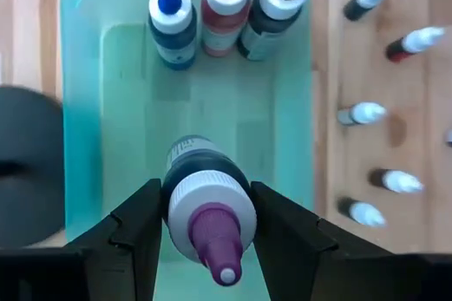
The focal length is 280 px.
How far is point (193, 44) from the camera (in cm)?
22.6
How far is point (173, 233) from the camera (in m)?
0.09
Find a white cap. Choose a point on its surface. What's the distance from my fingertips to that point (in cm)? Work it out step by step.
Where the fingertips would meet: pixel (213, 196), depth ≈ 11.0 cm
White cap: pixel (280, 9), depth ≈ 18.2 cm
Forward = object depth - fingertip depth = 18.2 - 11.0 = 7.2 cm
Right of the fingertips ≈ 5.1 cm
Down from the fingertips ≈ -10.9 cm
Straight-line distance = sqrt(forward^2 + right^2 + down^2) = sqrt(7.2^2 + 5.1^2 + (-10.9)^2) = 14.0 cm
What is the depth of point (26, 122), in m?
0.26
